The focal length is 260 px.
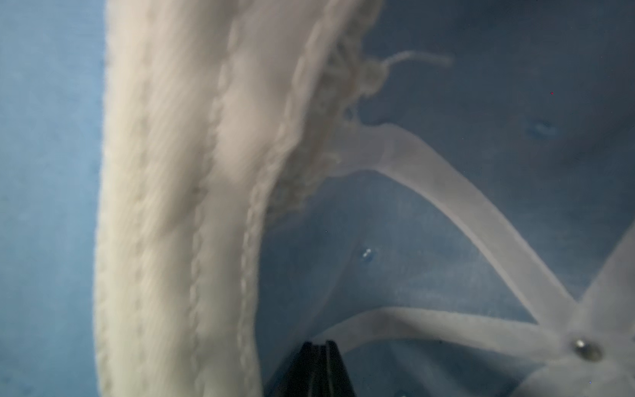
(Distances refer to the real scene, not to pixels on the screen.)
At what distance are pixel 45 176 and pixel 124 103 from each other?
0.081ft

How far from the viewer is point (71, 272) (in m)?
0.05

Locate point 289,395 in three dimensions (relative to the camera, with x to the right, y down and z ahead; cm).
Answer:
(-0.8, 5.0, 6.8)

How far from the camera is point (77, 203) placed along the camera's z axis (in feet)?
0.16

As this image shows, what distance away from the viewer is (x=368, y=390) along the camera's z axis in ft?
0.33

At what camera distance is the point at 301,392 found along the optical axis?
69mm

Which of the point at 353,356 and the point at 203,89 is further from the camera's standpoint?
the point at 353,356

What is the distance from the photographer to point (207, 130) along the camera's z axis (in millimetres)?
50

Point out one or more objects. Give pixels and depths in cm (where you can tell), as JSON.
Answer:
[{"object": "white sweatband", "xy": [182, 219], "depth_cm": 5.2}, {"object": "metal rivet", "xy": [586, 351]}, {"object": "blue cap", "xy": [439, 259]}]

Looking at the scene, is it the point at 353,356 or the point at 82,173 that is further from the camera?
the point at 353,356

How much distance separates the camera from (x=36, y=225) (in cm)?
5.0

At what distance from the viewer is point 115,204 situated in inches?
1.87

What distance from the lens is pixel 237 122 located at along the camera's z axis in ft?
0.16

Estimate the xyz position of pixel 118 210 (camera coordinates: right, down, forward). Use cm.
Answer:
(-3.8, 0.2, 4.8)

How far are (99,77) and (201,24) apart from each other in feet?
0.07

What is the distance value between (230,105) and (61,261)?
0.05 m

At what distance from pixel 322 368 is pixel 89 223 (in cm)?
7.0
